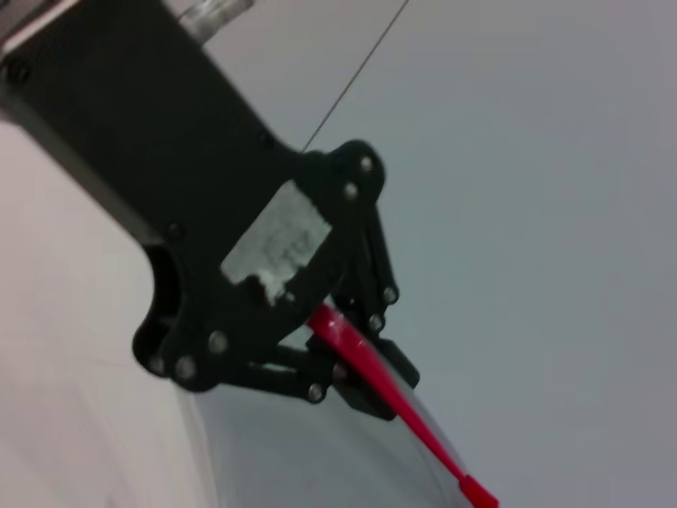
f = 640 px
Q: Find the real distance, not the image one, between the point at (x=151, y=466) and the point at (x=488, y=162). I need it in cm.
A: 29.1 cm
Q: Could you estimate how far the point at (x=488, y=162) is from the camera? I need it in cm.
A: The point at (x=488, y=162) sits about 39.9 cm away.
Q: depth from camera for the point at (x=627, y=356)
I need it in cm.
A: Estimated at 32.6 cm.
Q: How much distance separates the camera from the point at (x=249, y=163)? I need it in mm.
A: Estimated at 161 mm.
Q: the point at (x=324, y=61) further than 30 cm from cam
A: Yes.
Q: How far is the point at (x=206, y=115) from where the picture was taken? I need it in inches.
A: Maybe 6.0 in.
